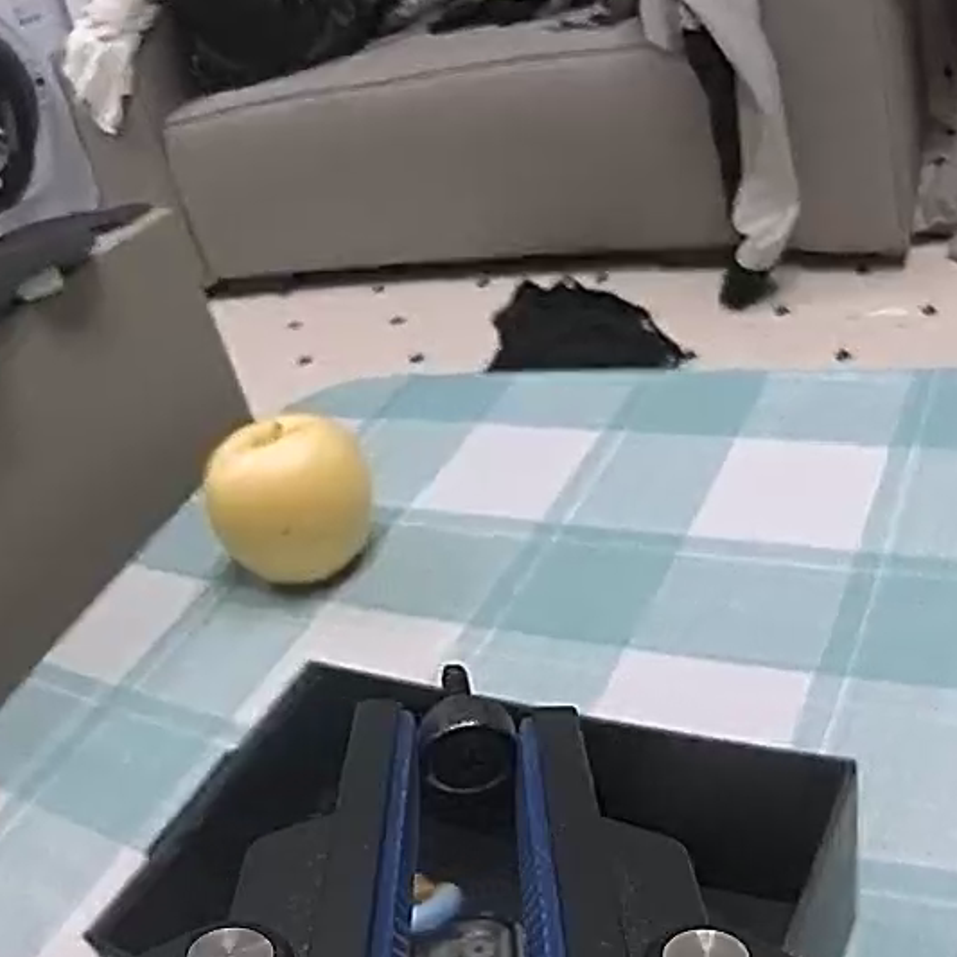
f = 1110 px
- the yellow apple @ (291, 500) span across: 7.4 centimeters
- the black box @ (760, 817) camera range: 28.2 centimeters
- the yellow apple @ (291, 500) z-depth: 47.2 centimeters
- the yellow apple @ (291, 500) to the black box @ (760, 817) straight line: 25.8 centimeters
